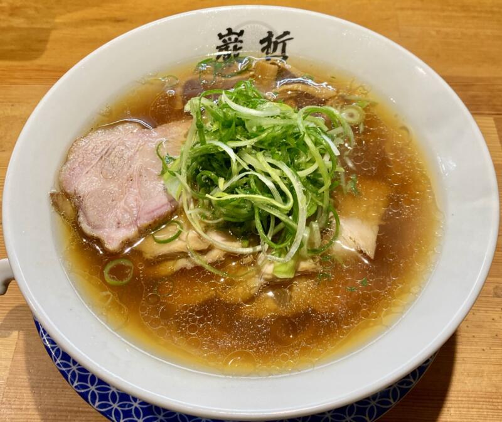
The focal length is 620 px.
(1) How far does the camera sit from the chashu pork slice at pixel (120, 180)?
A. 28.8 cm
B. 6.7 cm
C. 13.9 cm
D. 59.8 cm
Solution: A
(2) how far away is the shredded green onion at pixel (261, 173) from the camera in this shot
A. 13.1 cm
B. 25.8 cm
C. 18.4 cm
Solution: B
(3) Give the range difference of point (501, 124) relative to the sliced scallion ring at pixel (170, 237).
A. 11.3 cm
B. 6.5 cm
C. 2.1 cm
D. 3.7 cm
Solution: B
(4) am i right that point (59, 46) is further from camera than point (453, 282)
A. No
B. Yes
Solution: B
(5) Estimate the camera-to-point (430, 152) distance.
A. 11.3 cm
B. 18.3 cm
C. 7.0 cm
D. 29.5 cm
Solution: D
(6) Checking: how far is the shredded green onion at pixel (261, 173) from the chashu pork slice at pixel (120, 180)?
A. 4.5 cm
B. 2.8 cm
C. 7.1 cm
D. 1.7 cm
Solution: C
